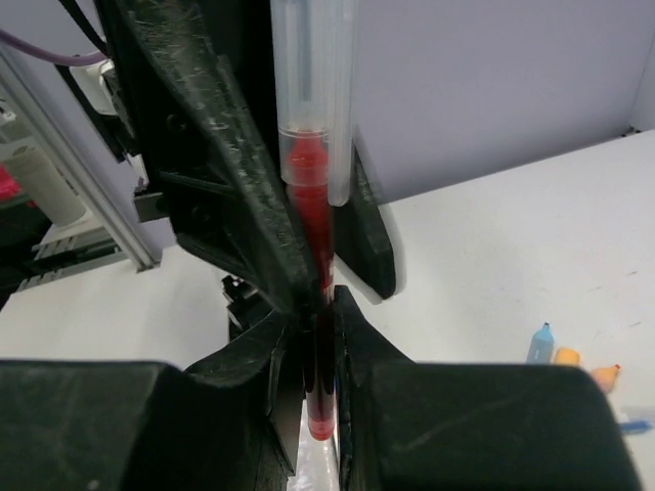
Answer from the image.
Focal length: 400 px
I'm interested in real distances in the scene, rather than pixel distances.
The distance separating point (528, 140) and point (542, 78) is roughly 0.121 metres.
From the look of it, point (273, 286) is 0.090 metres from the camera.
The distance between the lens and point (528, 140) is 0.791 metres.
